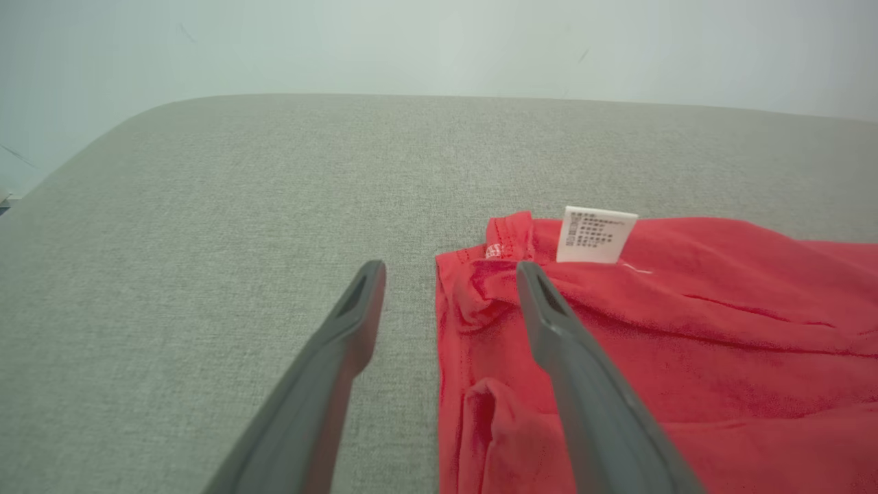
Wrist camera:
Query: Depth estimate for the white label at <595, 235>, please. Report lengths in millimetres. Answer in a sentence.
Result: Along the camera's viewing axis, the white label at <595, 235> is 140 millimetres out.
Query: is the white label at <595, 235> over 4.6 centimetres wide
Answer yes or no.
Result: No.
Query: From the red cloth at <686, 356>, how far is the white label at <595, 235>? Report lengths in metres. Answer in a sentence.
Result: The segment joining the red cloth at <686, 356> and the white label at <595, 235> has a length of 0.071 metres.
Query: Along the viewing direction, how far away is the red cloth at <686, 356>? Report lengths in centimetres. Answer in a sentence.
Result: The red cloth at <686, 356> appears at a camera distance of 14.6 centimetres.
